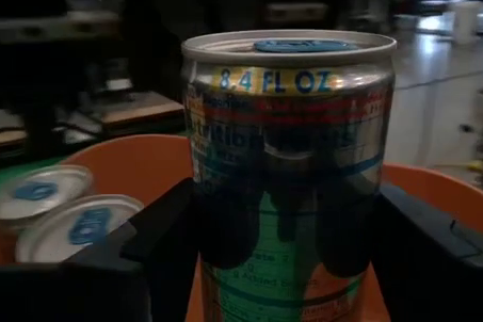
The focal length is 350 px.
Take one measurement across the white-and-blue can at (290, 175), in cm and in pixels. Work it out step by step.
Physical span ~ 4.4 cm
Endpoints: (194, 175), (381, 175)
Apparent span = 381 - 194 = 187 px
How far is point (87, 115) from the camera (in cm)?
64.6
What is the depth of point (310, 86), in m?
0.067
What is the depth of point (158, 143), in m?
0.289
